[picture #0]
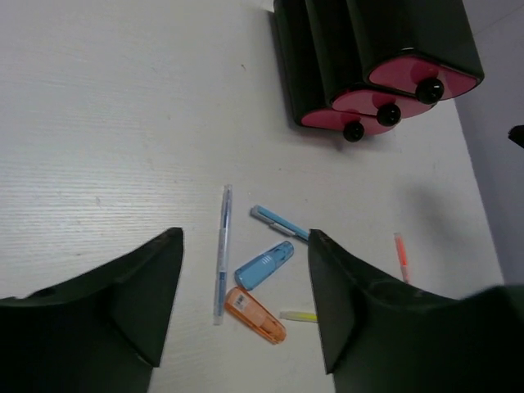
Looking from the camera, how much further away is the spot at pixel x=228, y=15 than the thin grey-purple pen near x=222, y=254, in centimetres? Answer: 9.0 centimetres
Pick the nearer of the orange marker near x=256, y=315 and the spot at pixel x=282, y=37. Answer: the orange marker near x=256, y=315
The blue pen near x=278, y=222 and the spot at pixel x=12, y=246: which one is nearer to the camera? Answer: the spot at pixel x=12, y=246
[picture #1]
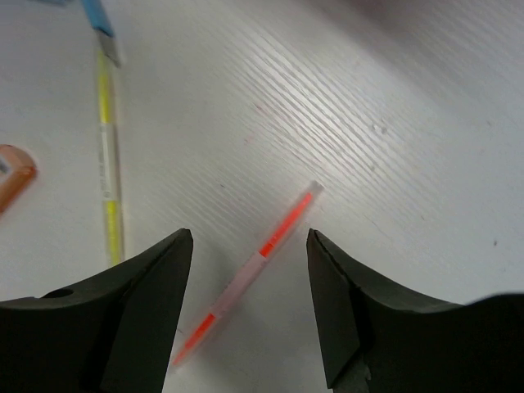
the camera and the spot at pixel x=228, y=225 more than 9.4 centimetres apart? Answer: yes
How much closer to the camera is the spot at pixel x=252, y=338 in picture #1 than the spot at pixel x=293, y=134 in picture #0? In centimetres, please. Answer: 25.4 centimetres
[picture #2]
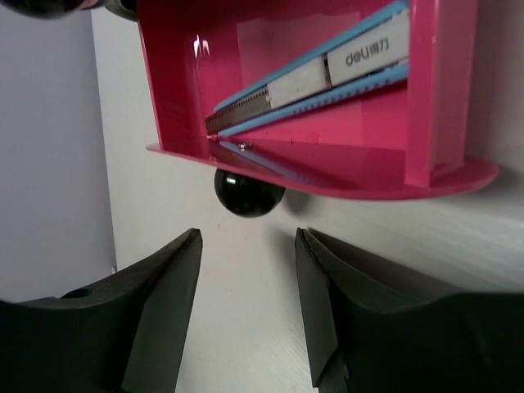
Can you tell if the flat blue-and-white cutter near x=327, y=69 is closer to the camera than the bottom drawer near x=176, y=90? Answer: yes
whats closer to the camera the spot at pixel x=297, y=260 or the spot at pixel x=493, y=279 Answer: the spot at pixel x=493, y=279
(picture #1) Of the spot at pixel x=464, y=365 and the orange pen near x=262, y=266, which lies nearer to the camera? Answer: the spot at pixel x=464, y=365
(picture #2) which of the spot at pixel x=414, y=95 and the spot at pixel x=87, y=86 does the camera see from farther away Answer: the spot at pixel x=87, y=86
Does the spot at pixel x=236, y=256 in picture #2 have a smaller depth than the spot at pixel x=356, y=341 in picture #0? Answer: no
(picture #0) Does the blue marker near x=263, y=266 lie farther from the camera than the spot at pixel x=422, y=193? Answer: no
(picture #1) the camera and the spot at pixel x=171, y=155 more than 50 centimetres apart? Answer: no
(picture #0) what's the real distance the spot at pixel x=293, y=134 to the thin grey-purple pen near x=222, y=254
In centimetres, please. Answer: 20.4 centimetres
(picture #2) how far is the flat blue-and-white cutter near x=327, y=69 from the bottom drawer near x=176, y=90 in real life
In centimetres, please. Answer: 12.2 centimetres
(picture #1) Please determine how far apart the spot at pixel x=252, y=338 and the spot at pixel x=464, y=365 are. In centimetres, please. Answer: 17.6 centimetres
